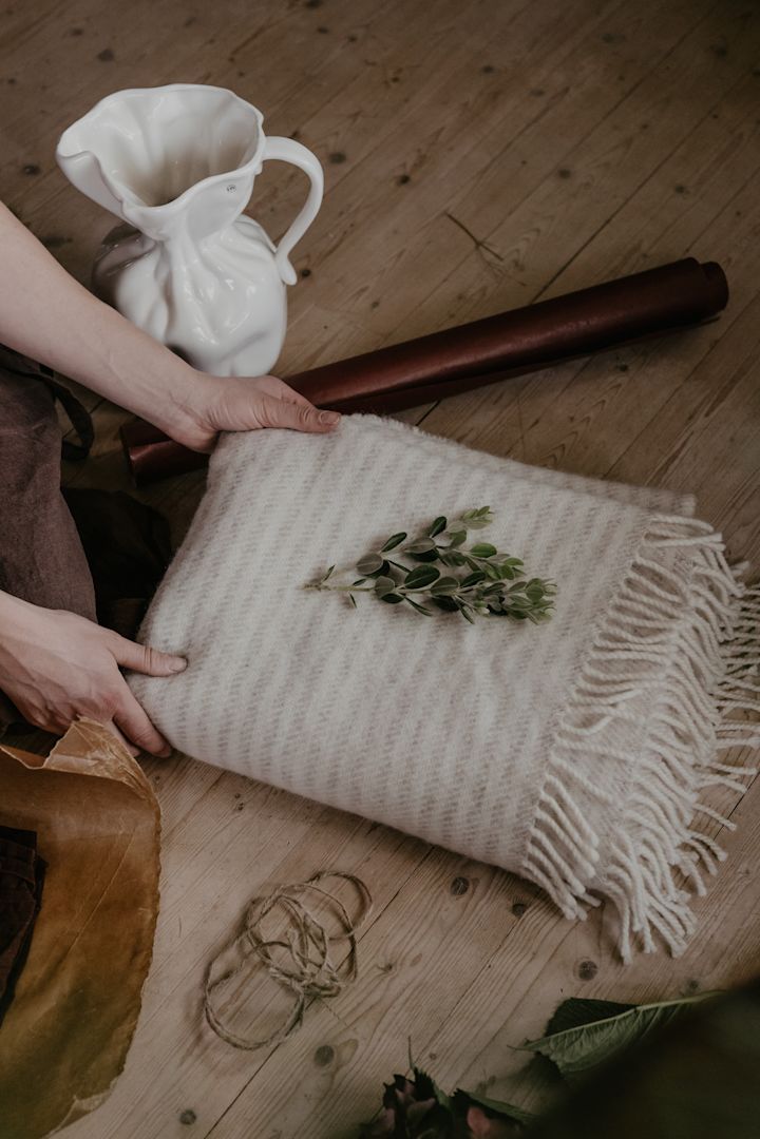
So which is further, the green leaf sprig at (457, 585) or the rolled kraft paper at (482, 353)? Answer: Farther: the rolled kraft paper
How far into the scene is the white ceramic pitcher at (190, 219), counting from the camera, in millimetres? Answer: I'd estimate 1255 millimetres.
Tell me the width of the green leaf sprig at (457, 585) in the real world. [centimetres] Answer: It measures about 7.2 centimetres.
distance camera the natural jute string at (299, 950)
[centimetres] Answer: Roughly 118.2 centimetres.
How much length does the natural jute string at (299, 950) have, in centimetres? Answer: 15.2 centimetres.
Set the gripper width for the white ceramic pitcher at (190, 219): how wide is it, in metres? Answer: Probably around 0.190 metres.
